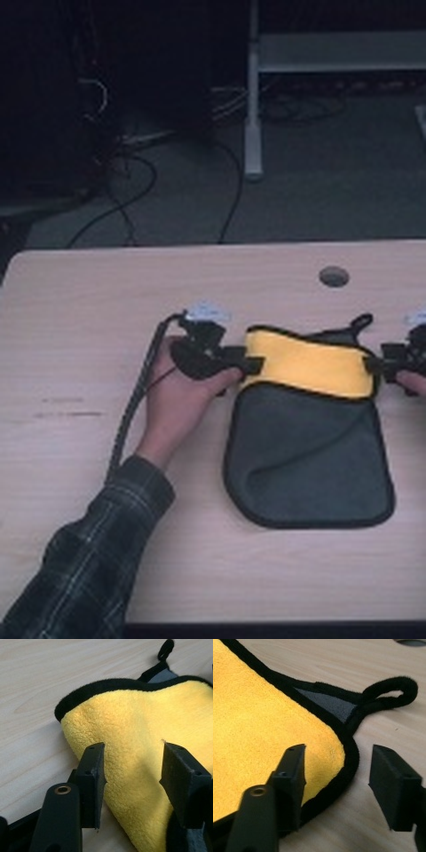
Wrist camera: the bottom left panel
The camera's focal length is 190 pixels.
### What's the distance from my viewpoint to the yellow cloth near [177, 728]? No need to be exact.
I'd estimate 17cm.

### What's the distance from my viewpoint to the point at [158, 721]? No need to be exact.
I'd estimate 17cm.

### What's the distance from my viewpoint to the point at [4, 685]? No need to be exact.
I'd estimate 17cm.

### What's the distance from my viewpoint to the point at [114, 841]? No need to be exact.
I'd estimate 12cm.

